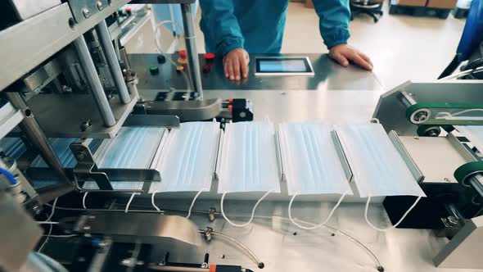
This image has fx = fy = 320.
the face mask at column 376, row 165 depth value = 50.0 cm
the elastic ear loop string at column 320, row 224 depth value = 49.6 cm
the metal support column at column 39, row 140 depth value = 41.7 cm
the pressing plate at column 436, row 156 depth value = 50.7 cm
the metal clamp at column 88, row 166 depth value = 46.1 cm
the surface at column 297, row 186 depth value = 47.0 cm
